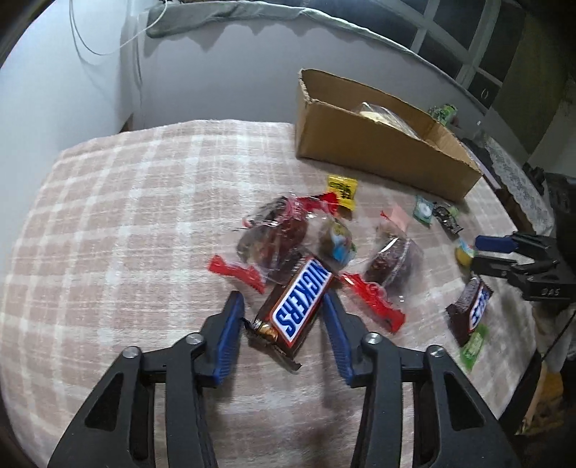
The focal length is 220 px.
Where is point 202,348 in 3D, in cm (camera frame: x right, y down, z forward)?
(-3.0, 4.1, 7.1)

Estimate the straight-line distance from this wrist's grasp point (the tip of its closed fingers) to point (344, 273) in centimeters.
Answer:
4.4

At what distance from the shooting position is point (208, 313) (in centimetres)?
11.6

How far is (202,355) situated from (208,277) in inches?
2.56

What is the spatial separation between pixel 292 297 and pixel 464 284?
7.43 inches

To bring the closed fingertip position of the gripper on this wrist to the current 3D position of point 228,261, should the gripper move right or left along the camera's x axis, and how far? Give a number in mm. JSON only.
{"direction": "left", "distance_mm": 35}

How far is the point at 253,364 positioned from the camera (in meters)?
0.10

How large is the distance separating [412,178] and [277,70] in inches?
20.81

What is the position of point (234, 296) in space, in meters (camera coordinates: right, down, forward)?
(-0.026, 0.030, 0.112)

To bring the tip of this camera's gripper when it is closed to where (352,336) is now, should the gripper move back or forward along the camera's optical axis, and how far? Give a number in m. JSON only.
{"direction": "back", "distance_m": 0.050}

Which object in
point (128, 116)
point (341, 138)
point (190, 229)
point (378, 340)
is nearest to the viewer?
point (378, 340)

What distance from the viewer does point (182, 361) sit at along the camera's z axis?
61mm

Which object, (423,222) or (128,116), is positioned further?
(128,116)

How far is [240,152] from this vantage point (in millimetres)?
203

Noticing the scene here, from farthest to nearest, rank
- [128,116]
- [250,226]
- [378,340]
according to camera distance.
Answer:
[128,116] > [250,226] > [378,340]

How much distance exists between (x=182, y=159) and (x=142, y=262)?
0.11 metres

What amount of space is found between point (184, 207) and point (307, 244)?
0.10 m

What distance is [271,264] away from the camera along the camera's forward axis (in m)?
0.12

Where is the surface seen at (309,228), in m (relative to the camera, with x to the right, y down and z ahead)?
(0.015, -0.006, 0.131)

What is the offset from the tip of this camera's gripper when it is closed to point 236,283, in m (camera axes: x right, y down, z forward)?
(-0.028, -0.008, 0.001)

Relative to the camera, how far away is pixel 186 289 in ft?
0.40

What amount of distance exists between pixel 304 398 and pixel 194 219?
13.7 cm

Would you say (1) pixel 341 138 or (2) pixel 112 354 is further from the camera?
(1) pixel 341 138

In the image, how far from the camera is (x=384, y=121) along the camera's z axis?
0.24 metres

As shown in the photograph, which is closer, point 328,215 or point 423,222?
point 328,215

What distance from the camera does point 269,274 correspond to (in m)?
0.12

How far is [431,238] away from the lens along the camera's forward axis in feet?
0.63
